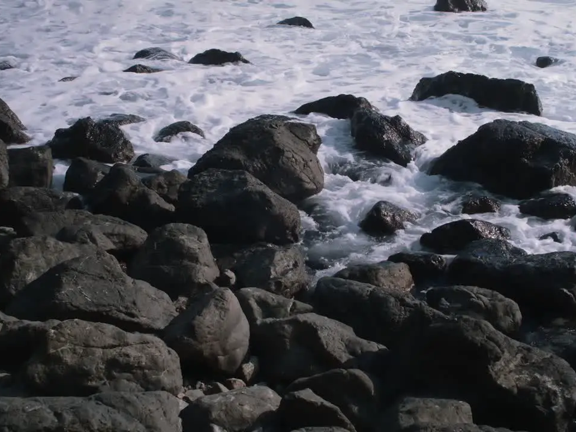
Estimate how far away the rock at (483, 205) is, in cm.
804.7
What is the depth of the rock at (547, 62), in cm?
1343.0
